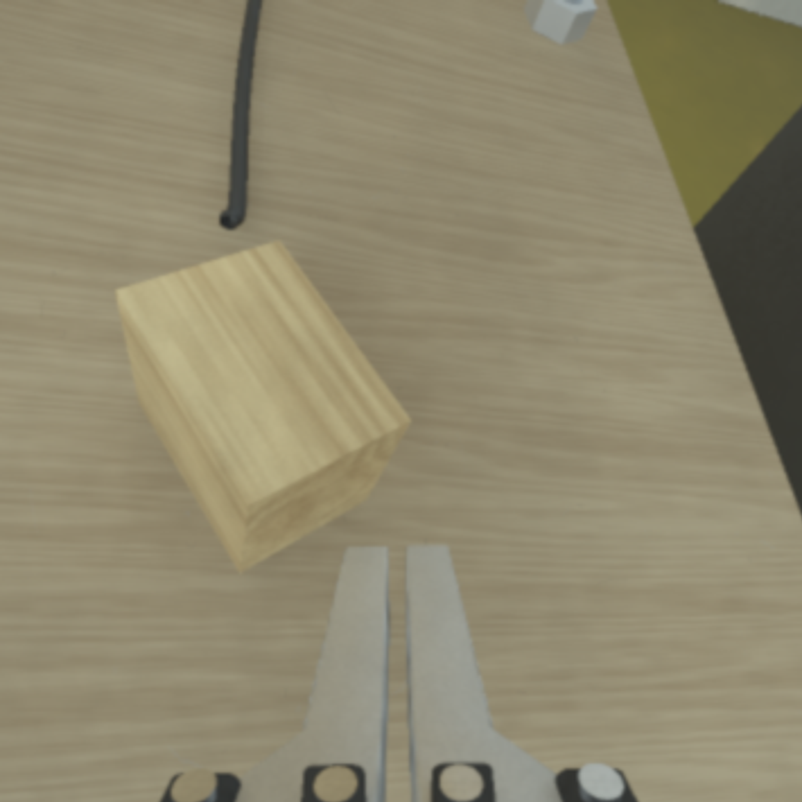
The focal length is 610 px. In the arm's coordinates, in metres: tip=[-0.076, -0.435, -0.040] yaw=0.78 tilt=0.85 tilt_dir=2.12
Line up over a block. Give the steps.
Block: pixel (258, 396)
Where the gripper would land if lowered straight down: (353, 631)
Offset right in the image ~ -0.032 m
Offset up in the image ~ 0.039 m
Image right, in the arm's axes = (cos(yaw), sin(yaw)) = (cos(0.78), sin(0.78)) = (0.711, 0.703)
Image up, in the arm's axes = (-sin(yaw), cos(yaw)) = (-0.703, 0.711)
Move = offset right * image right + offset up * image up = -0.032 * (0.711, 0.703) + 0.039 * (-0.703, 0.711) = (-0.050, 0.005) m
New position = tip + move = (-0.076, -0.435) + (-0.050, 0.005) = (-0.126, -0.430) m
Length of the move = sqrt((-0.050)**2 + 0.005**2) = 0.050 m
Lined up before the move (within 0.02 m)? 0.050 >= 0.02, so no
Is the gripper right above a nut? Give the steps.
Nut: pixel (561, 19)
Where the gripper would land if lowered straight down: (353, 631)
Offset right in the image ~ 0.104 m
Offset up in the image ~ 0.322 m
Image right, in the arm's axes = (cos(yaw), sin(yaw)) = (cos(0.78), sin(0.78)) = (0.711, 0.703)
Image up, in the arm's axes = (-sin(yaw), cos(yaw)) = (-0.703, 0.711)
Move = offset right * image right + offset up * image up = 0.104 * (0.711, 0.703) + 0.322 * (-0.703, 0.711) = (-0.152, 0.302) m
New position = tip + move = (-0.076, -0.435) + (-0.152, 0.302) = (-0.228, -0.133) m
Length of the move = sqrt((-0.152)**2 + 0.302**2) = 0.338 m
Lined up (within 0.02 m)? 0.338 >= 0.02, so no
